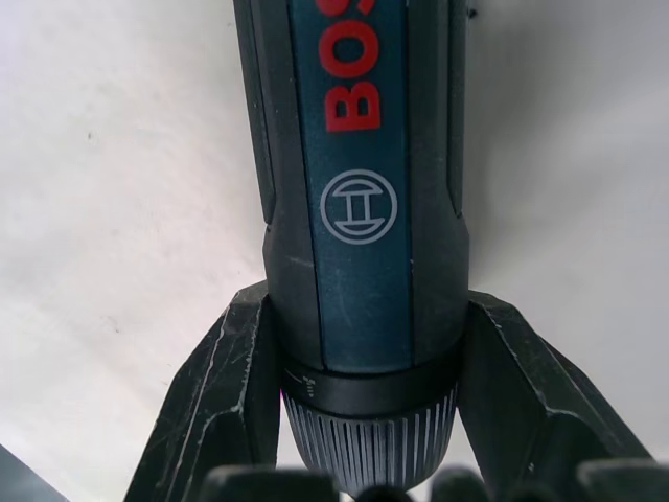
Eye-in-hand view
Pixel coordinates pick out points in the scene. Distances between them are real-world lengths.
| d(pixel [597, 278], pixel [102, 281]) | 118 mm |
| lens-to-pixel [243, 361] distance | 66 mm |
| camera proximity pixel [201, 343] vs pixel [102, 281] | Pixel [201, 343] |
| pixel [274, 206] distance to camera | 68 mm |
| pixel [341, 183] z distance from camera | 62 mm |
